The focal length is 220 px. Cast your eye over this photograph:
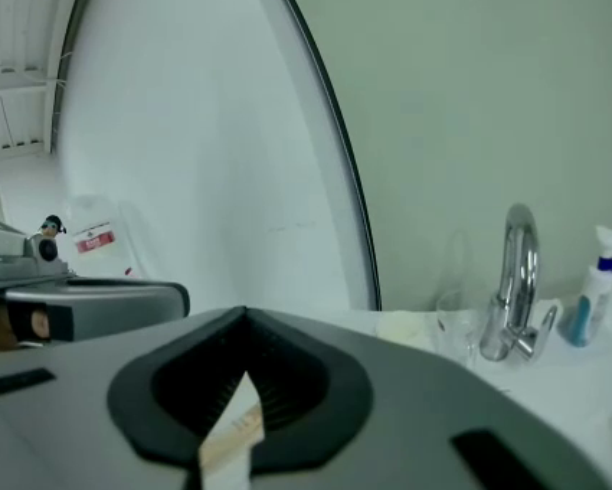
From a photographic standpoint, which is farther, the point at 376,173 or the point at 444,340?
the point at 376,173

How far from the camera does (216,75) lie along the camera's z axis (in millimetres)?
367

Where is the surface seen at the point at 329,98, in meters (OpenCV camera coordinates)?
(0.066, -0.331, 0.436)

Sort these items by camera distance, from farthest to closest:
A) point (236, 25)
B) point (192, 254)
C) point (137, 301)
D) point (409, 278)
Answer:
point (192, 254) → point (409, 278) → point (236, 25) → point (137, 301)

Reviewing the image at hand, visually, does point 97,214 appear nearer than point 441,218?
No

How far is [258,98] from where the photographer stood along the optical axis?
35.8cm

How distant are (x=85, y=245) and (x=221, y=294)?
69.7 centimetres

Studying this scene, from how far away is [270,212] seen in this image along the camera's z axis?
0.456 m

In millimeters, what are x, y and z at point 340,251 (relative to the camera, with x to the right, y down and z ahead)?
(66, 13, 425)

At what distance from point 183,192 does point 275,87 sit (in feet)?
1.355

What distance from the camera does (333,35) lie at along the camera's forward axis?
36.6 cm

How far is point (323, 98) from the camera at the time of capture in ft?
1.403

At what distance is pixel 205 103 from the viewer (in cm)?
40.9

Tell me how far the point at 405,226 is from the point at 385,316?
0.741 ft

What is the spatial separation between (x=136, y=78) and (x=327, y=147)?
740 mm

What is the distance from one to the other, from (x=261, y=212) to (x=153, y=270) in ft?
2.426

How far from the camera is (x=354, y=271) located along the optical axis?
1.588 feet

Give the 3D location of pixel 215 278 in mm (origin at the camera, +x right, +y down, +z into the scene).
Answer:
(-278, 113, 643)

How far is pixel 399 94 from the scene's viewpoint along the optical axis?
15.05 inches

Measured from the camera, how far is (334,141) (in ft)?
1.474

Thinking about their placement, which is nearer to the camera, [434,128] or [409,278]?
[434,128]

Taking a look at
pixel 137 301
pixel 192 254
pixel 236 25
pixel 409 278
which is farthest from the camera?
pixel 192 254

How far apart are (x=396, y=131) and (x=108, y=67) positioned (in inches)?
47.43
